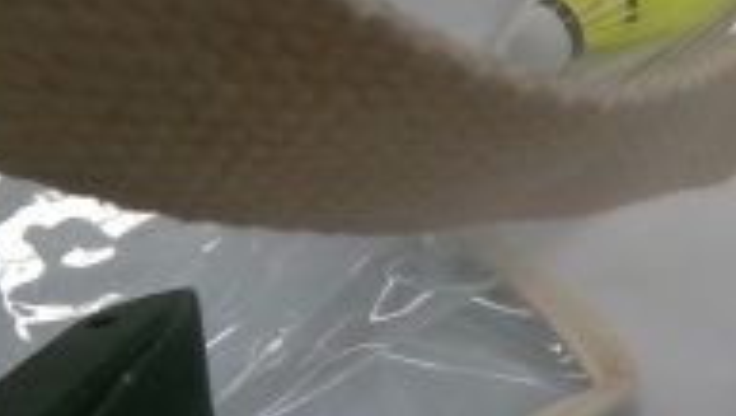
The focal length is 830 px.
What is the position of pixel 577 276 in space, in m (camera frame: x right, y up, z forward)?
(0.055, -0.018, 0.214)

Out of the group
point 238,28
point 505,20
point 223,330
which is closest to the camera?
point 238,28

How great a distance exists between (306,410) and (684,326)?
9.6cm

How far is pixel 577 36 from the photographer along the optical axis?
282 mm

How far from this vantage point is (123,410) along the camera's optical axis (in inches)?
2.98

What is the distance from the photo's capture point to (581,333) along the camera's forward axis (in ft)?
0.64

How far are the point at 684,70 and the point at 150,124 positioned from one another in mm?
40

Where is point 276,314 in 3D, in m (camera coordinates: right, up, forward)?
(-0.021, -0.025, 0.200)

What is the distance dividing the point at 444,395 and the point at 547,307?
3.8cm

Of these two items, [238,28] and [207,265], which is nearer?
[238,28]

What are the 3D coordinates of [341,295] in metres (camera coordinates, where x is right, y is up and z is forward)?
(-0.006, -0.021, 0.200)

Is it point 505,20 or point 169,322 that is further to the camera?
point 505,20

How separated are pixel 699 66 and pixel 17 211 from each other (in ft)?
0.66

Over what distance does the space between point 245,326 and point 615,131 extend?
149mm

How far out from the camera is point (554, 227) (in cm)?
22.8

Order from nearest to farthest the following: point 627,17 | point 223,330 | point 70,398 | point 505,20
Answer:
point 70,398 → point 223,330 → point 627,17 → point 505,20

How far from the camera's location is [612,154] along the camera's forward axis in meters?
0.07

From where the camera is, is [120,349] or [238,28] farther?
[120,349]

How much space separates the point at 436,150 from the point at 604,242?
0.18 meters

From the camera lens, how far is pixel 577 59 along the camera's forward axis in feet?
0.95

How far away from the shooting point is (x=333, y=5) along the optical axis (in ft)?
0.15

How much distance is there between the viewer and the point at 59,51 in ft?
0.16

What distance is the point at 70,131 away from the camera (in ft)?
0.17
